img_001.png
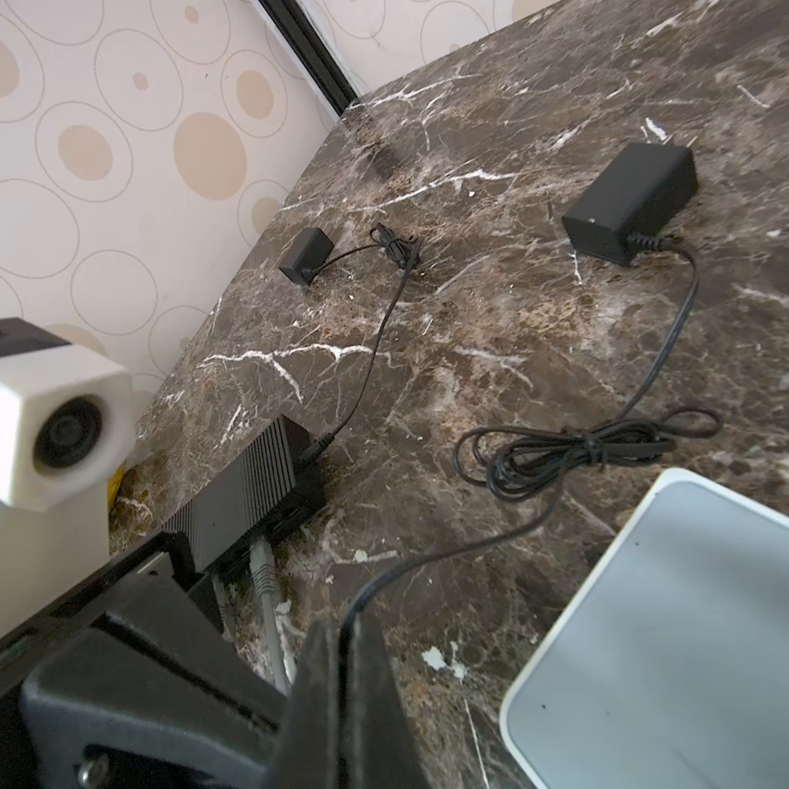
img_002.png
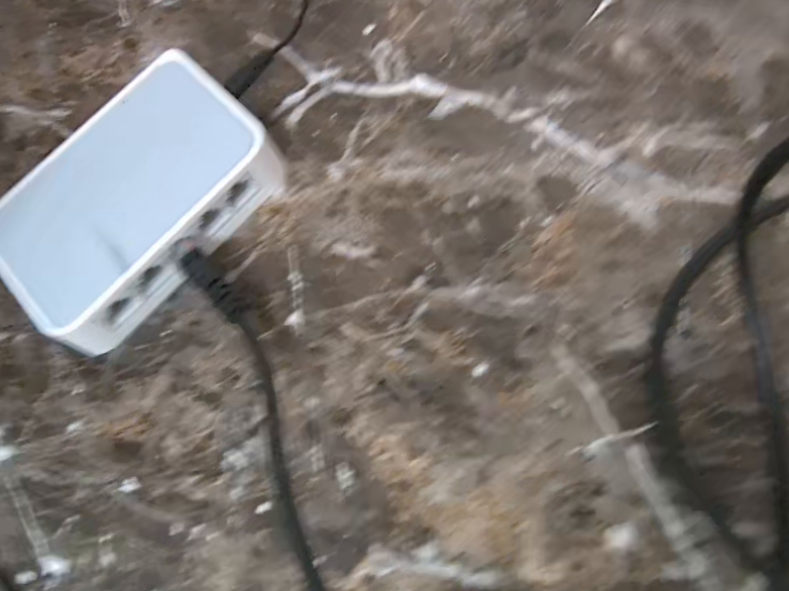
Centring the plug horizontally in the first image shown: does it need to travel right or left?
Left.
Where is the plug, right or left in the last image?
Left.
